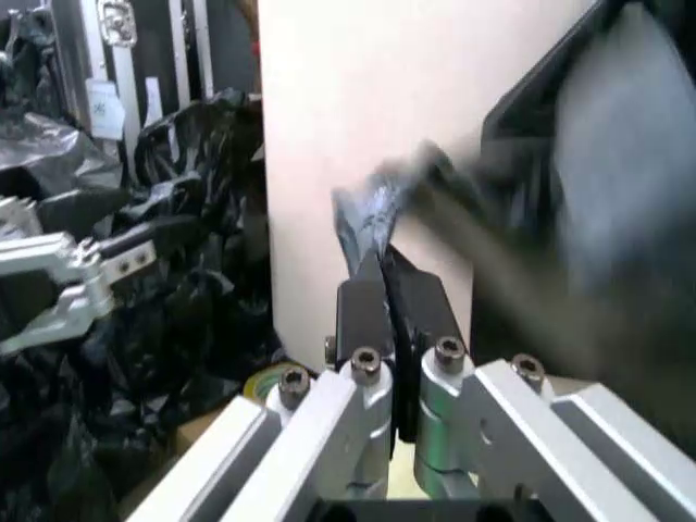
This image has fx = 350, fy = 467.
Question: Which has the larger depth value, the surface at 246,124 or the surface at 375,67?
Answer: the surface at 246,124

